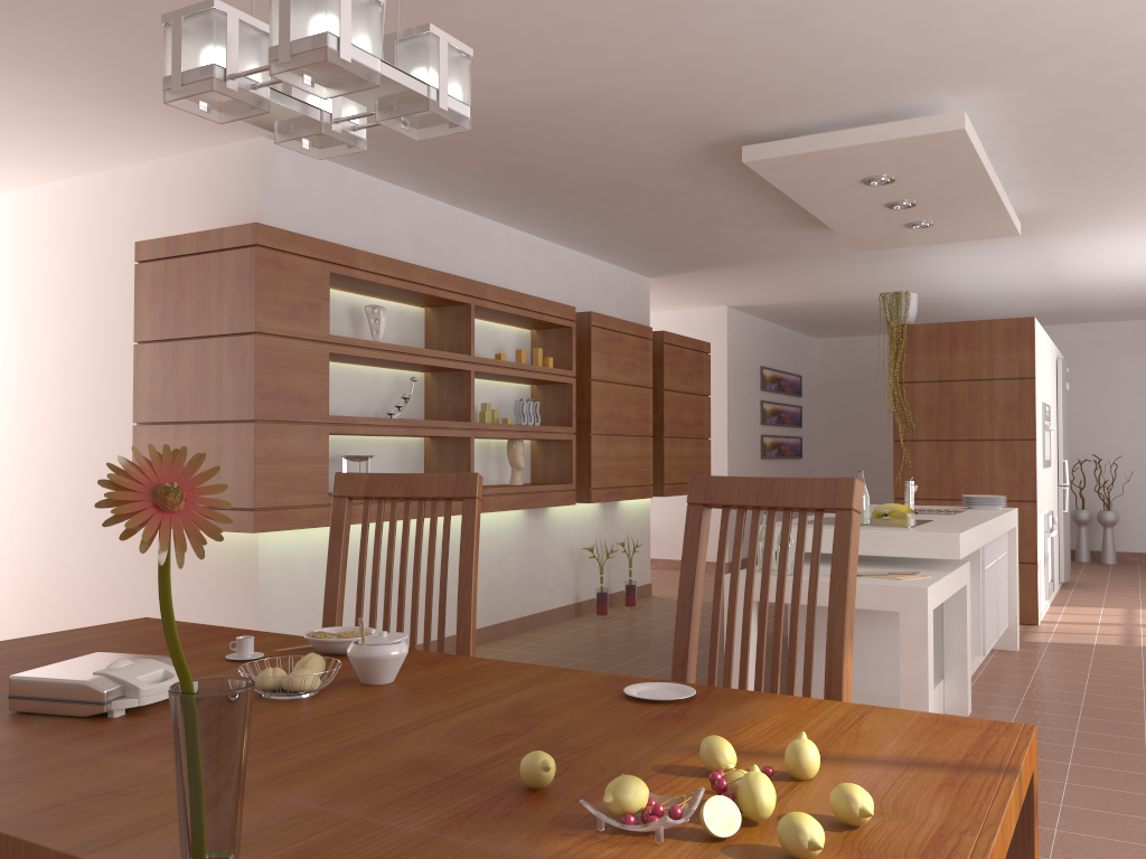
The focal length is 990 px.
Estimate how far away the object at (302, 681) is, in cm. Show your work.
Endpoints: (284, 682), (320, 682)
Physical size: about 5.5 cm
Apparent size = 320 - 284 = 36 px
Distance = focal length * physical size / apparent size = 990 * 5.5 / 36 = 151.2 cm
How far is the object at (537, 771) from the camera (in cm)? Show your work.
Endpoints: (537, 750), (537, 788)
Physical size: about 4.2 cm
Apparent size = 788 - 750 = 38 px
Distance = focal length * physical size / apparent size = 990 * 4.2 / 38 = 109.4 cm
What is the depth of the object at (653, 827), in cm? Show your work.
Endpoints: (580, 803), (705, 790)
Physical size: about 12.2 cm
Apparent size = sqrt((705 - 580)^2 + (803 - 790)^2) = 126 px
Distance = focal length * physical size / apparent size = 990 * 12.2 / 126 = 95.9 cm
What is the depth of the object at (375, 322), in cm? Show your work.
Endpoints: (370, 304), (380, 341)
Physical size: about 17.9 cm
Apparent size = sqrt((380 - 370)^2 + (341 - 304)^2) = 38 px
Distance = focal length * physical size / apparent size = 990 * 17.9 / 38 = 466.3 cm
